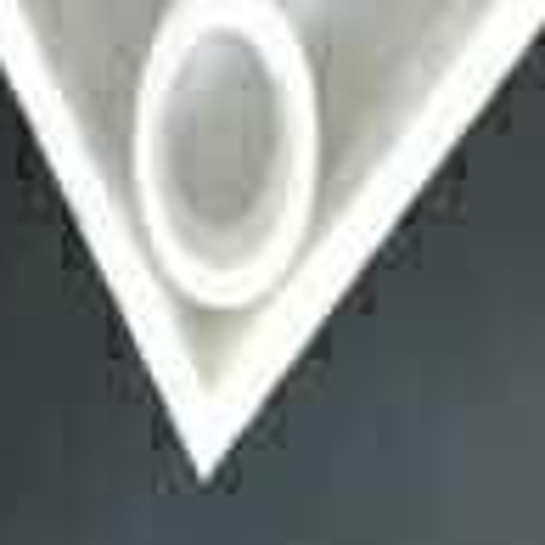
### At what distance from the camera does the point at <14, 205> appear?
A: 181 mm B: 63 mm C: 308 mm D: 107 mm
A

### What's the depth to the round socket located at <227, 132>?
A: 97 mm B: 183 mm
B

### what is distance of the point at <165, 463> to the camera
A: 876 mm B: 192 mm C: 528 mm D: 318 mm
B

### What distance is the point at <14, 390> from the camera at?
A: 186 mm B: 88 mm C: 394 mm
A

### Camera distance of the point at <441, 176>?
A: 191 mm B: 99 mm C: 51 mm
A

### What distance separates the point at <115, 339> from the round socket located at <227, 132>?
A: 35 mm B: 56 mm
A

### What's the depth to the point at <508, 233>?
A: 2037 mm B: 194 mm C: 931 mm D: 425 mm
B

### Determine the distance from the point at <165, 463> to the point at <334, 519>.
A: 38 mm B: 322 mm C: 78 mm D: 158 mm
A

